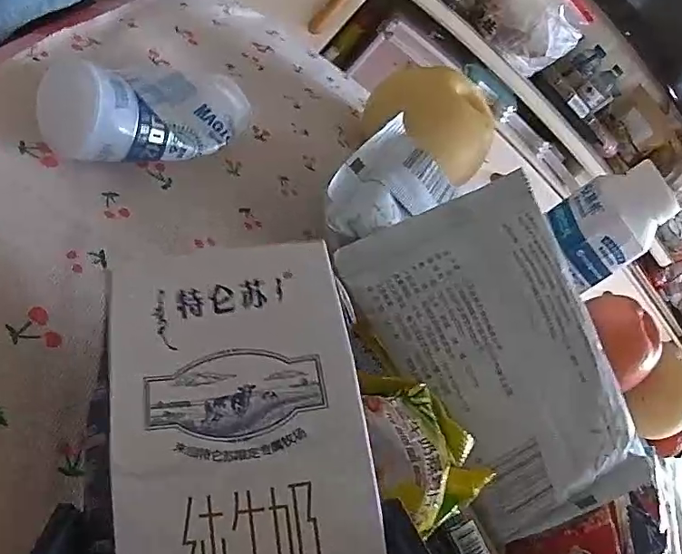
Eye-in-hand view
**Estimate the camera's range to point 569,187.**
About 145.2 centimeters.

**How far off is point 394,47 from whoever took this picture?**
About 122.0 centimeters.

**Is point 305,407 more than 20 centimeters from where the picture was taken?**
No.

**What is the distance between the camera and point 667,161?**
About 143.3 centimeters.

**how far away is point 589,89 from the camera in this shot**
About 142.9 centimeters.

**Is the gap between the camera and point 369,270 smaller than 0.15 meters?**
No.

